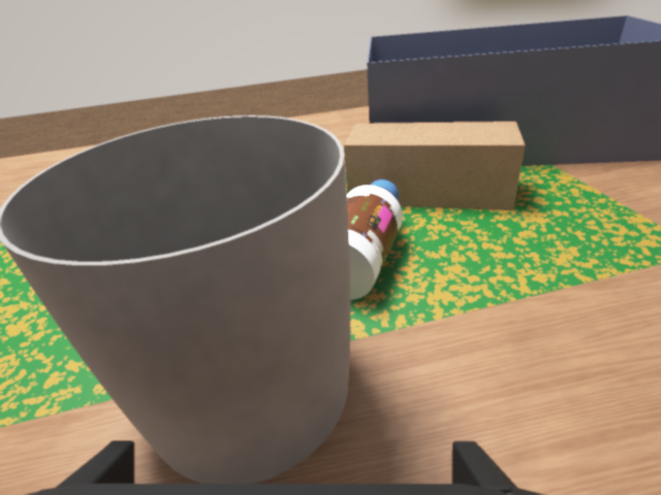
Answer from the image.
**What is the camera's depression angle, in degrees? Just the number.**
34

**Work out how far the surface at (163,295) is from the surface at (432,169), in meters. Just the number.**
0.320

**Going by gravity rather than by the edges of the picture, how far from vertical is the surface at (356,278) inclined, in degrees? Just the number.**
0

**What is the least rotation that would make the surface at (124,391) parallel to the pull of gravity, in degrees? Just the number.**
3

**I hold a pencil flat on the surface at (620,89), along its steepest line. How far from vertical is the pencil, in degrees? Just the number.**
0

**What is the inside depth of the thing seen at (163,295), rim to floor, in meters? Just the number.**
0.144

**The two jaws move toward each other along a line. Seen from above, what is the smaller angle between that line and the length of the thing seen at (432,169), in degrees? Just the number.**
13

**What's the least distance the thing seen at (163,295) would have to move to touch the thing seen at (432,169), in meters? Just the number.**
0.166

